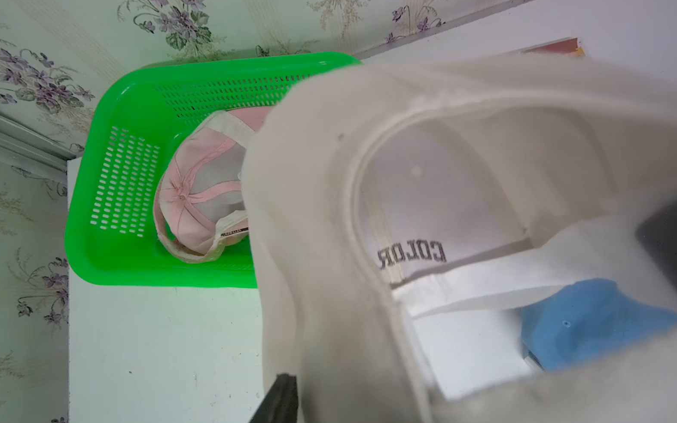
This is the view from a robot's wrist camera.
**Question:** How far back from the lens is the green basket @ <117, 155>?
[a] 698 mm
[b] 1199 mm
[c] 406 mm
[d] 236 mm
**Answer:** [c] 406 mm

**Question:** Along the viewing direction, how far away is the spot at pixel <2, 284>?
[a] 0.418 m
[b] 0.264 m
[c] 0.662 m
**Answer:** [a] 0.418 m

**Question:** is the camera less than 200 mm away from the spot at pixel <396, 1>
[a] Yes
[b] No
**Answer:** [b] No

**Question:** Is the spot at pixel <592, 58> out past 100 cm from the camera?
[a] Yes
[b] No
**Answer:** [b] No

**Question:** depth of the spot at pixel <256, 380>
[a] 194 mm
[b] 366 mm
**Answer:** [b] 366 mm

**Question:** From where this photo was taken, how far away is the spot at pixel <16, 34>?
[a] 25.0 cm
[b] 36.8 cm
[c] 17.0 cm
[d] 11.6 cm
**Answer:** [b] 36.8 cm

